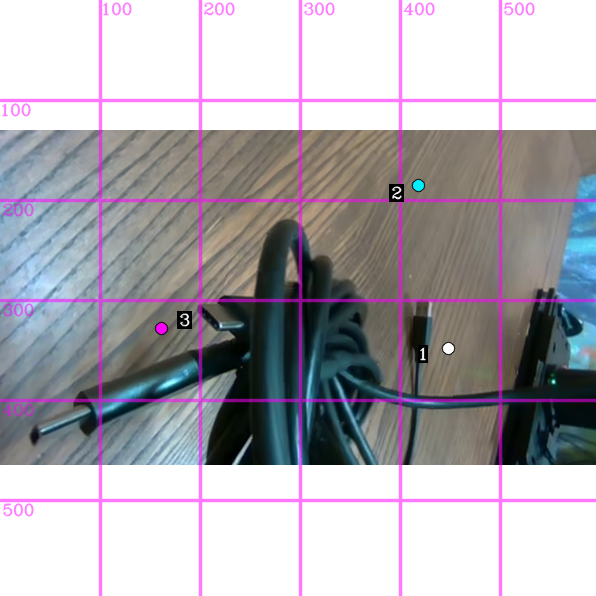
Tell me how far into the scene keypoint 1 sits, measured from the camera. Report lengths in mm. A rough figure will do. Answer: 349
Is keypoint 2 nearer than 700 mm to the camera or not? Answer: Yes
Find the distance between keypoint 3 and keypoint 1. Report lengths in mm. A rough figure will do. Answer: 265
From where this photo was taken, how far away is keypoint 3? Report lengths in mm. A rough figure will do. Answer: 178
